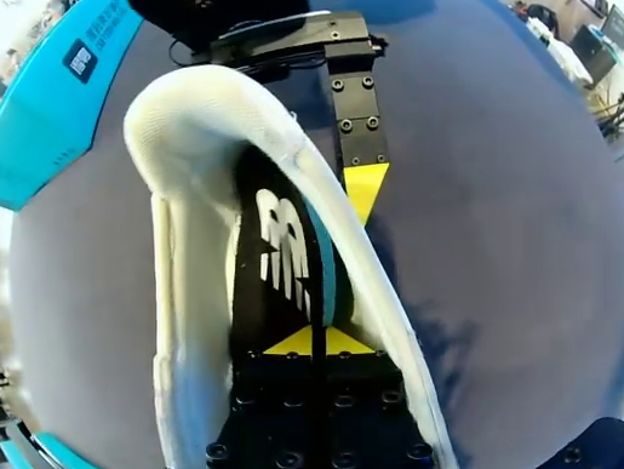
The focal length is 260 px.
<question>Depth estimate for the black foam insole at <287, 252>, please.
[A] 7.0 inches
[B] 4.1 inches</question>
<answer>B</answer>
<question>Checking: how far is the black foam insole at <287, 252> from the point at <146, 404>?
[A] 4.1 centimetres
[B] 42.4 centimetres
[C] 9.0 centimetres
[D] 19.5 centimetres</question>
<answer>D</answer>
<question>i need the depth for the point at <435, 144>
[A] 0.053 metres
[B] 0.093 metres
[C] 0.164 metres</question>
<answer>C</answer>
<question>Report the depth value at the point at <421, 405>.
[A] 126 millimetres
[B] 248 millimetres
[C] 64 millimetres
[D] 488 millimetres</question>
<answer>C</answer>
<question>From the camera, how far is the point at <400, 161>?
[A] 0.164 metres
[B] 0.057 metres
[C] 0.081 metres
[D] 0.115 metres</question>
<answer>A</answer>
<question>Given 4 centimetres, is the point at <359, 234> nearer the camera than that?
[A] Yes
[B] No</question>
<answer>B</answer>
